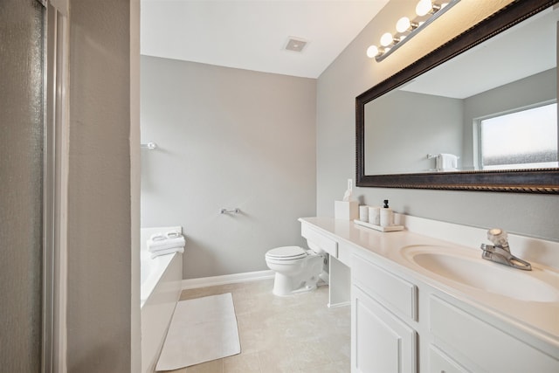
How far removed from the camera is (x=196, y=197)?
7.77ft

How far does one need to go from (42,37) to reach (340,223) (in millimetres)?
1824

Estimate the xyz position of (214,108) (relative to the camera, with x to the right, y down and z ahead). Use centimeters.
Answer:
(-74, -89, 240)

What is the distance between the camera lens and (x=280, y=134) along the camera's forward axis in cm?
262

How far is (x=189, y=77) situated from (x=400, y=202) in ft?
7.93

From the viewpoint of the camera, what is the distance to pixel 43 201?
1.91ft

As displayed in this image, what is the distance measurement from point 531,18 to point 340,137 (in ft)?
4.68

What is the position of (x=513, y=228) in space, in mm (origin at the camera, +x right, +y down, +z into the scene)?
(996, 179, 898)

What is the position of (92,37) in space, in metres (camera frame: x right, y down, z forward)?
(-0.59, -0.47, 0.66)

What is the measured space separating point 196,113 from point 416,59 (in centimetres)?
206

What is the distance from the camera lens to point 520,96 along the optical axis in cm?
89

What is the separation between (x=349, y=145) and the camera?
2.05 metres

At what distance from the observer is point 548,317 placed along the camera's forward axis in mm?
500

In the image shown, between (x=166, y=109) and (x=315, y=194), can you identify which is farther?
(x=315, y=194)

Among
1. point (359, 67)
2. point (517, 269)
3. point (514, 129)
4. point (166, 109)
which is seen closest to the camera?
point (517, 269)

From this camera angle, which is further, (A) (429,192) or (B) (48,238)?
(A) (429,192)

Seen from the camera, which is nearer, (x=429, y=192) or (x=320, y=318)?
(x=429, y=192)

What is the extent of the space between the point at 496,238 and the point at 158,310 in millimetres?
1894

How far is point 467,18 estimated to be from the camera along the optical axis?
1071mm

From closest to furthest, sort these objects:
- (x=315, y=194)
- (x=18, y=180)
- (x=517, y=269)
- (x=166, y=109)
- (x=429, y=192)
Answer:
(x=18, y=180)
(x=517, y=269)
(x=429, y=192)
(x=166, y=109)
(x=315, y=194)

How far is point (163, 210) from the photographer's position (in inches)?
89.7

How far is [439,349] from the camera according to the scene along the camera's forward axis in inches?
27.5

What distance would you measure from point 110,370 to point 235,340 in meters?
1.02
